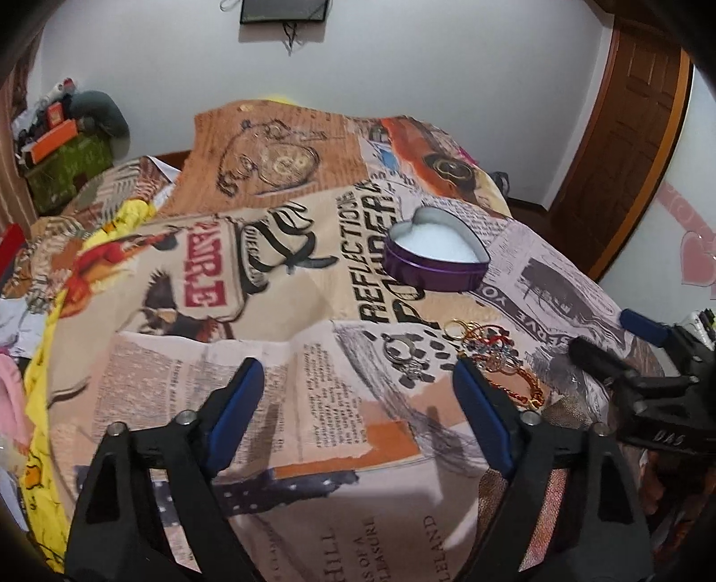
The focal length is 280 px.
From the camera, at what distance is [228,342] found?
17.7cm

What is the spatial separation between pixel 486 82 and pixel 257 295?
1.709m

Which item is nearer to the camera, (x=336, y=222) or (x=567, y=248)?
(x=336, y=222)

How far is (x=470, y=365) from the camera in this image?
0.329ft

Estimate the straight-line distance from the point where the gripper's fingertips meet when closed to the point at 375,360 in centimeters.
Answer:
4.3

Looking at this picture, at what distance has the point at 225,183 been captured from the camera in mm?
459

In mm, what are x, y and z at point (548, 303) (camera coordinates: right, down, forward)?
(204, 16, 245)

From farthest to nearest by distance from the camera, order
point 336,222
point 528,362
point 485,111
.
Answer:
point 485,111, point 336,222, point 528,362

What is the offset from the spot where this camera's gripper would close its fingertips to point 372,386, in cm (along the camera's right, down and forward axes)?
(0.8, 2.3, 2.6)

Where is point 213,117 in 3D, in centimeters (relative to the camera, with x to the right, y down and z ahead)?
(-34.4, -40.5, 48.9)

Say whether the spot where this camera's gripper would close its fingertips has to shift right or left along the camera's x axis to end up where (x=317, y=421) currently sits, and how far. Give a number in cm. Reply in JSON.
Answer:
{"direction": "left", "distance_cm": 2.2}

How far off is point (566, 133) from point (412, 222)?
2155 millimetres

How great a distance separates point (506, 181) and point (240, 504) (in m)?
1.809

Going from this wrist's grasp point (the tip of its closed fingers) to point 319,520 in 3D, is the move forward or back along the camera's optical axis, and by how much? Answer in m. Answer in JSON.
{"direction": "back", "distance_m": 0.038}

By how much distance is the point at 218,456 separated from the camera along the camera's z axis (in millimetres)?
60

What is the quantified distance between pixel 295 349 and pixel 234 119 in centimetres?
58.0

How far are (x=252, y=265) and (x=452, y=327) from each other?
0.190 m

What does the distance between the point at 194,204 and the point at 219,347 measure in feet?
1.261

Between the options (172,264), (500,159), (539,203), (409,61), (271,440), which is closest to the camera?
(271,440)

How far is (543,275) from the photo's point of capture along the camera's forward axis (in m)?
0.279

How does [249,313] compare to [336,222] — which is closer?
[249,313]

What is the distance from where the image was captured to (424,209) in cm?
28.5

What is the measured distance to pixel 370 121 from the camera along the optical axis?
744 millimetres

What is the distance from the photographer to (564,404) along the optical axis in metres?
0.140

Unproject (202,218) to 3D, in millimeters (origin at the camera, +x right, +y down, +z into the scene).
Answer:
(-258, -115, 390)

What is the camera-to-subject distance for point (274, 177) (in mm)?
491
